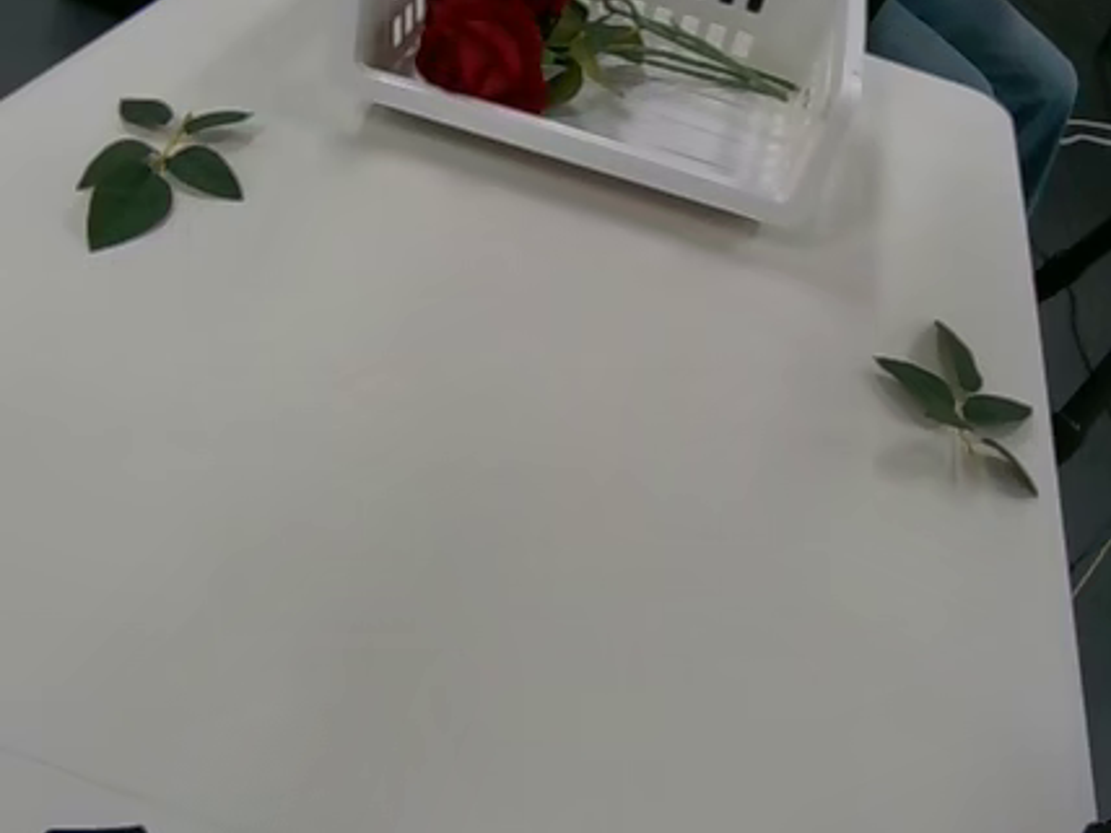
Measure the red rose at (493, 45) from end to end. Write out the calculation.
Physical size ≈ 8.7 cm
Endpoints: (423, 28), (541, 58)
Size in the image = √((541 − 423)² + (58 − 28)²) = 122 px
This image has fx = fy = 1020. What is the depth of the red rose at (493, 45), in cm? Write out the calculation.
Distance = focal length × physical size / size in the image = 1020 × 8.7 / 122 = 72.7 cm
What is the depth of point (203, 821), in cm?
38.3
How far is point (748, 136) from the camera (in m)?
0.835
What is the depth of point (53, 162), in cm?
63.6
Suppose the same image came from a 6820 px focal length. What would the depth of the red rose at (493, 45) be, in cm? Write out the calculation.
Distance = focal length × physical size / size in the image = 6820 × 8.7 / 122 = 486.3 cm
